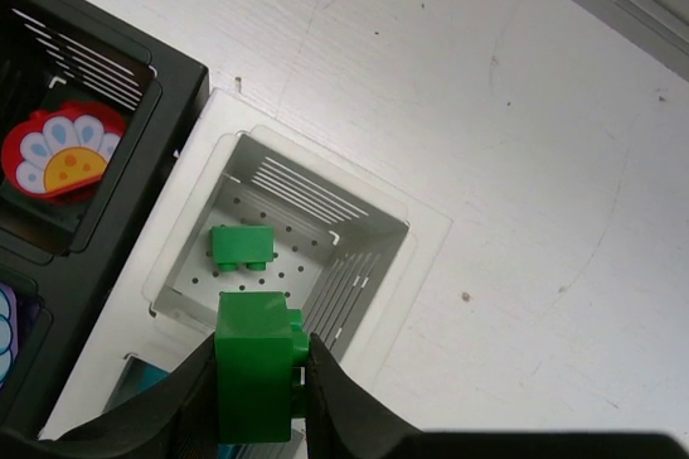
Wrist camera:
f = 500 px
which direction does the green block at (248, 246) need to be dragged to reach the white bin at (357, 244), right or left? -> right
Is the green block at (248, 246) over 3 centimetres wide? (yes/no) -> no
